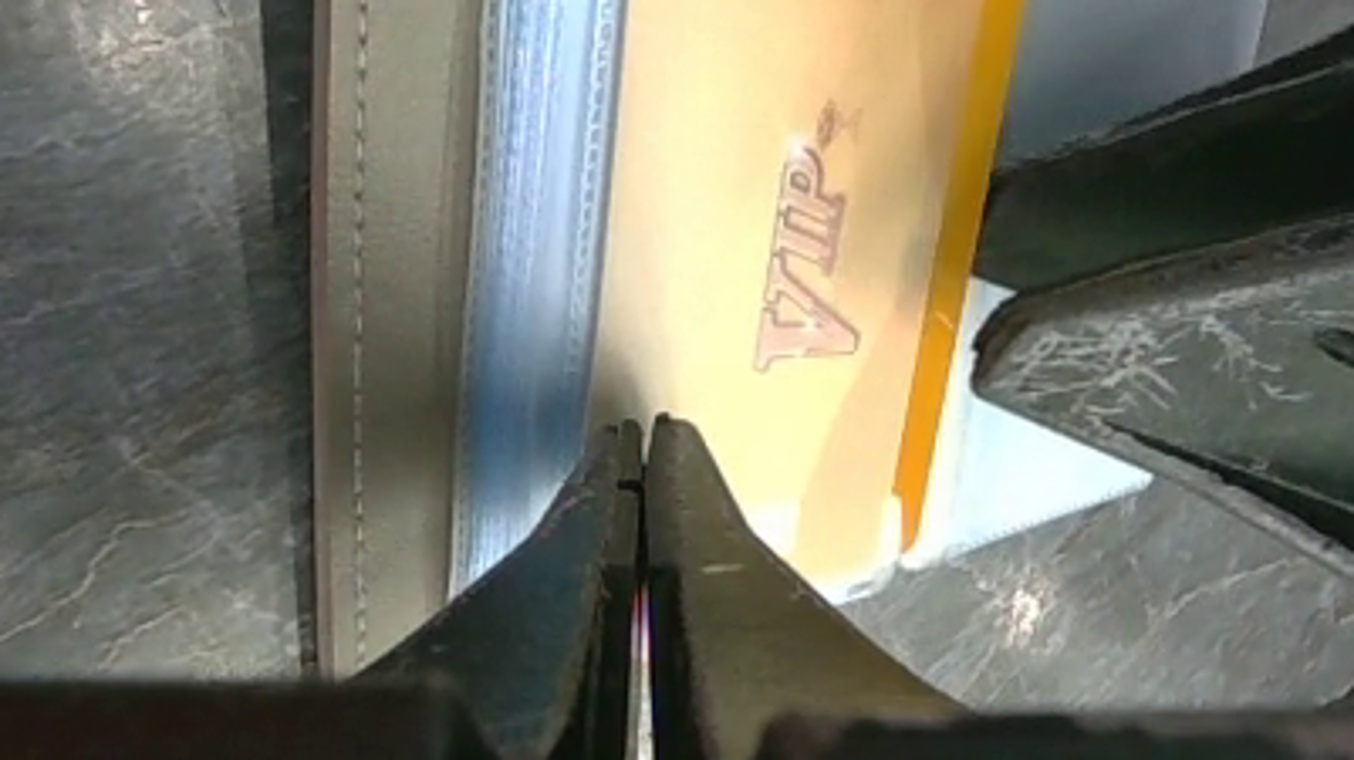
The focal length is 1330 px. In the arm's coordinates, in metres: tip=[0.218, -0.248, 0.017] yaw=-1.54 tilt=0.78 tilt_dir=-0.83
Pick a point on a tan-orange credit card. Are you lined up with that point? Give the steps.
Tan-orange credit card: at (815, 82)
Where the gripper would land if lowered straight down: (583, 423)
Gap right in the picture: about 0.022 m
Gap up in the picture: about 0.040 m
Picture right, in the arm's axes = (cos(yaw), sin(yaw)) = (cos(-1.54), sin(-1.54)) = (0.031, -1.000)
Picture up, in the arm's axes = (-sin(yaw), cos(yaw)) = (1.000, 0.031)
Move = gap right * picture right + gap up * picture up = 0.022 * (0.031, -1.000) + 0.040 * (1.000, 0.031) = (0.041, -0.021) m
Goal = tip + move = (0.218, -0.248) + (0.041, -0.021) = (0.259, -0.269) m
Distance to move = sqrt(0.041^2 + (-0.021)^2) = 0.046 m
Lined up (within 0.02 m)? 0.046 >= 0.02, so no
